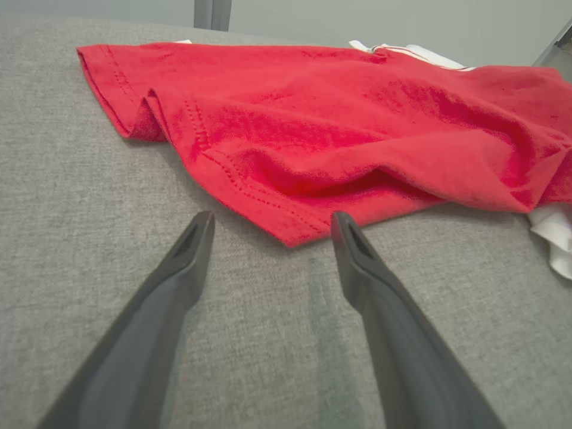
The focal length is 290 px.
In this image, is the spot at <155, 155> over 0.058 metres away from the camera? -> yep
what is distance between the spot at <2, 159> and the spot at <238, 227>
No need to be exact. -> 0.10 metres
From where this photo was taken, how far away is the spot at <482, 55>? No need to be exact. -> 0.82 metres
Work out how far the spot at <273, 266> is from the spot at <155, 155>. No need to be exact. -> 0.08 metres
